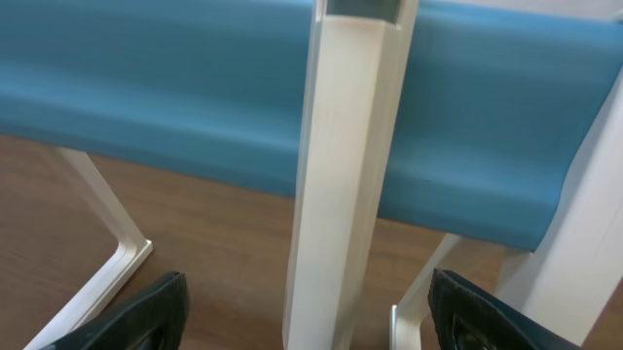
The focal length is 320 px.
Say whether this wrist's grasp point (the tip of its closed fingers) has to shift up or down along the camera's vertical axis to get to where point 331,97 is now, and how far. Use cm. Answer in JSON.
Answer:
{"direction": "up", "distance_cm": 5.3}

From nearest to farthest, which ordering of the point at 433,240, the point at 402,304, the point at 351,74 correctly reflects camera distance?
1. the point at 351,74
2. the point at 402,304
3. the point at 433,240

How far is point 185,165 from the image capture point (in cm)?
13.3

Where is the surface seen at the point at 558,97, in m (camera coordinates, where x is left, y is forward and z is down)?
(-0.077, 0.098, -0.025)

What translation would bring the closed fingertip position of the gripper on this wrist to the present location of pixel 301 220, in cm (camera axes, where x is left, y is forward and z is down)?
(0.3, 0.0, -1.7)

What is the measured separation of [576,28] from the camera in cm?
9.3

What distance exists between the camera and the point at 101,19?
119 mm

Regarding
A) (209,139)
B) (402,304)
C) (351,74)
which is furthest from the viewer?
(402,304)

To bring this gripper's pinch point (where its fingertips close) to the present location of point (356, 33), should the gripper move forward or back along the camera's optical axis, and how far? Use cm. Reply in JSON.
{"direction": "back", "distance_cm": 1.7}

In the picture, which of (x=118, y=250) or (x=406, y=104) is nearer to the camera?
(x=406, y=104)

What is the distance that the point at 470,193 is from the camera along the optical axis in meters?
0.113

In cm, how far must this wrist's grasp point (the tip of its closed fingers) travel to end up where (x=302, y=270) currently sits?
0.5

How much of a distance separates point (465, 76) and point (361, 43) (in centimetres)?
4.1

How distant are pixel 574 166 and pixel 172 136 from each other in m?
0.144

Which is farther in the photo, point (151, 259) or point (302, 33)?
point (151, 259)

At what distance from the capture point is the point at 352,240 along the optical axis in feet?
0.327

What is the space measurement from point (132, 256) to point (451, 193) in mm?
326

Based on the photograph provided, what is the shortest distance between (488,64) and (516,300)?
3.42 inches

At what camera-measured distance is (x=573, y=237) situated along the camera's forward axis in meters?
0.104

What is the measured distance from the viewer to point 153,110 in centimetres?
12.7

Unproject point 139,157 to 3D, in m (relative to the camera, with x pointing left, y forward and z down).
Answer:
(0.073, 0.136, -0.008)

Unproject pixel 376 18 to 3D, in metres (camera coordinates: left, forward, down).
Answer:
(-0.017, 0.081, -0.040)

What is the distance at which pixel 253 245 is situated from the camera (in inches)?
14.97

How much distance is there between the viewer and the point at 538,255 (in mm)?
112

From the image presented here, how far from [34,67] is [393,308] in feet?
1.034

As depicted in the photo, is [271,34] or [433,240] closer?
[271,34]

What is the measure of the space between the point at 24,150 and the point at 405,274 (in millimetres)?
587
